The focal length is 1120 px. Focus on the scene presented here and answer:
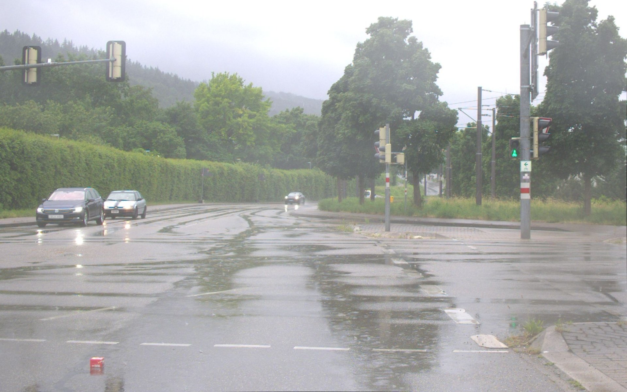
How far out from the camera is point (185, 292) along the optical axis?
1541 centimetres

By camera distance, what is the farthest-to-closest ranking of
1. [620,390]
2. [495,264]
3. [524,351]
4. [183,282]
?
[495,264], [183,282], [524,351], [620,390]

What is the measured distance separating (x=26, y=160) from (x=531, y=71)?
29.5m

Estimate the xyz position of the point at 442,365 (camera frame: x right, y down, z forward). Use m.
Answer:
(1.10, 1.44, 9.34)

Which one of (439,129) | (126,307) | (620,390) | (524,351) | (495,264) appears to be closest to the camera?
(620,390)

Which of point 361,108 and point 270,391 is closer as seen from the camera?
point 270,391

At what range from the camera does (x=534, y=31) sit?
3168 centimetres

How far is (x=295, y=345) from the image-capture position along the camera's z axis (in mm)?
10442

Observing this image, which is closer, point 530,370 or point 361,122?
point 530,370

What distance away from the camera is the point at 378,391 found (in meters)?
8.16

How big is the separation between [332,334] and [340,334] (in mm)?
77

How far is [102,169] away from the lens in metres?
69.1

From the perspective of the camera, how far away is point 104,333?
36.0 feet

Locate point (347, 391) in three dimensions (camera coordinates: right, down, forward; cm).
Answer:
(27, 143, 812)

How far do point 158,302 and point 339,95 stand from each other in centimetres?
5097

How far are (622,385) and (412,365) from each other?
5.77 ft

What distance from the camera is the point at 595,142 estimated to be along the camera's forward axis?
45.2 meters

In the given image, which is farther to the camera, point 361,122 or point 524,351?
point 361,122

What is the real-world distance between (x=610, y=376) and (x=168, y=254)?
50.7ft

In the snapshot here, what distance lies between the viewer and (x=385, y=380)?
8573 mm

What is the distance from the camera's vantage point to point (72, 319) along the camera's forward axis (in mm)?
12192

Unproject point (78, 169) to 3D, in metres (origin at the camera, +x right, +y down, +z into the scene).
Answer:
(-13.03, -1.28, 62.48)

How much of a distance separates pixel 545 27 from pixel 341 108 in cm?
3282
